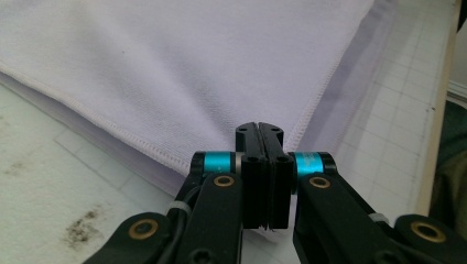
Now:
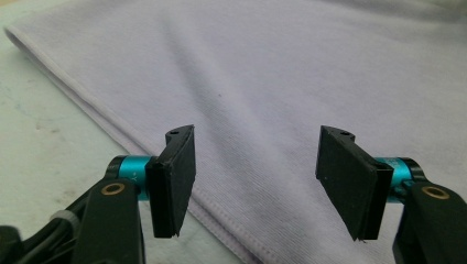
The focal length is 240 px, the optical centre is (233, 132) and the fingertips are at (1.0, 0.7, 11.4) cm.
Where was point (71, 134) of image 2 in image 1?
[14, 119]
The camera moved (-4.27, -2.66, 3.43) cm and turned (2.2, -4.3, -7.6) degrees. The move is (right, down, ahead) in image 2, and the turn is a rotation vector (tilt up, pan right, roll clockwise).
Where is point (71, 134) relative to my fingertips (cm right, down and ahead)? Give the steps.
In image 1: (14, 119)
Lens distortion: small
With the camera's turn undone = (14, 119) rotated by (-2.2, 4.3, 7.6) degrees = (48, 103)
Parallax in y = 103 - 134 = -31 px
Pixels from centre = 103 - 132 = -29 px
Depth = (focal length * move down - pixels from centre * move ahead) / parallax = (240 * (-2.66) - (-29) * 3.43) / (-31) = (-638.4 - (-99.47)) / (-31) = -538.93 / (-31) = 17.4 cm
Right of the camera ≈ -11.9 cm
Down from the camera ≈ 0.2 cm
Offset = (right, down, depth) - fingertips = (-11.9, 0.2, 17.4) - (1.0, 0.7, 11.4) = (-12.9, -0.5, 6.0) cm
Is that point where the fingertips would close? no
